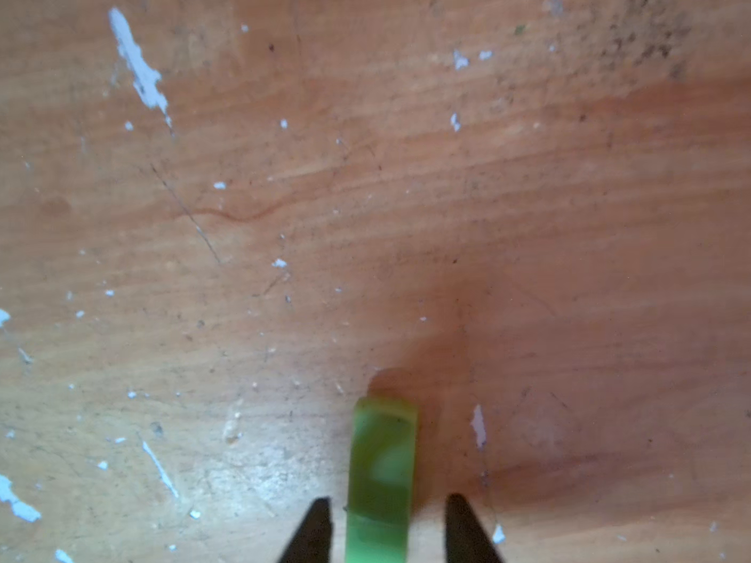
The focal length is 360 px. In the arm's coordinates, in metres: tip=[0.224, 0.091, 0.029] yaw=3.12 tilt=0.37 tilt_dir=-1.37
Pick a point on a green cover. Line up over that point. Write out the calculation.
Green cover: pixel (381, 472)
Spot straight below the gripper: (395, 497)
Offset right in the picture ~ -0.004 m
Offset up in the picture ~ 0.007 m
Picture right, in the arm's axes = (cos(yaw), sin(yaw)) = (cos(3.12), sin(3.12)) = (-1.000, 0.022)
Picture up, in the arm's axes = (-sin(yaw), cos(yaw)) = (-0.022, -1.000)
Move = offset right * picture right + offset up * picture up = -0.004 * (-1.000, 0.022) + 0.007 * (-0.022, -1.000) = (0.004, -0.007) m
Target = tip + move = (0.224, 0.091) + (0.004, -0.007) = (0.228, 0.084) m
Length of the move = sqrt(0.004**2 + (-0.007)**2) = 0.008 m
Lined up before the move (within 0.02 m)? 0.008 < 0.02, so yes
